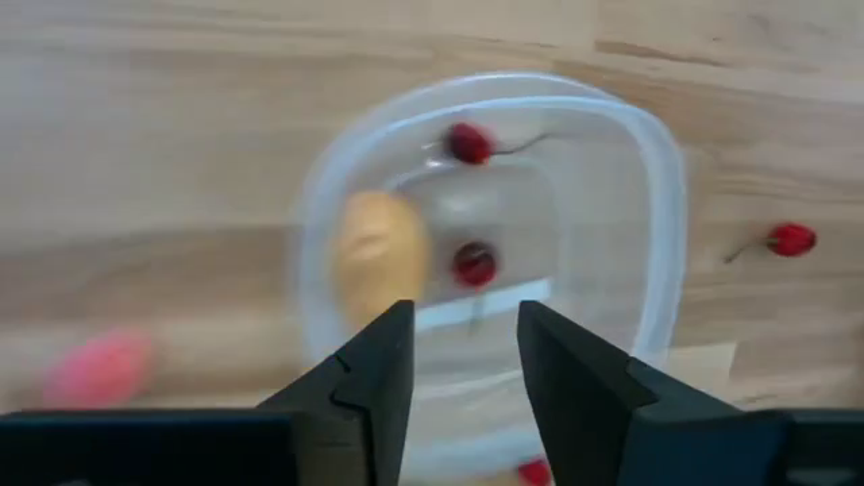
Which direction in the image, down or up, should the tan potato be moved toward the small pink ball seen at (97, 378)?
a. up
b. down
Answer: b
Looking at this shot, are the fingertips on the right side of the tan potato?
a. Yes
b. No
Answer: a
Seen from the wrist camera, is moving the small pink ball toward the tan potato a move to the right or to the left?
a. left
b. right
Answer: b
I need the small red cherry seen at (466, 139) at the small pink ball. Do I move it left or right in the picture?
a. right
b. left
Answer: b
